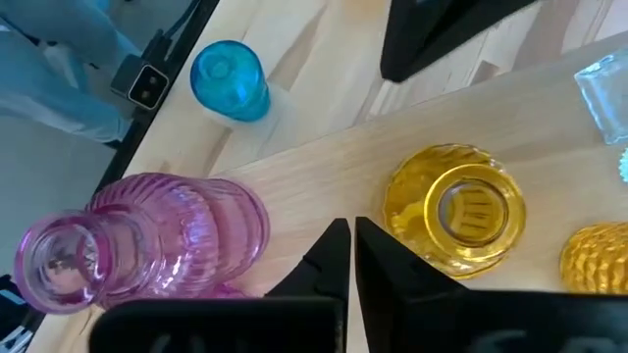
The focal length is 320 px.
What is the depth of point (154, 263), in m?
0.12
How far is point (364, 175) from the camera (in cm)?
21.5
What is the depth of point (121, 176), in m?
0.38
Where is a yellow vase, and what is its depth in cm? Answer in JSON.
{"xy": [454, 207], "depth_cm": 12.0}
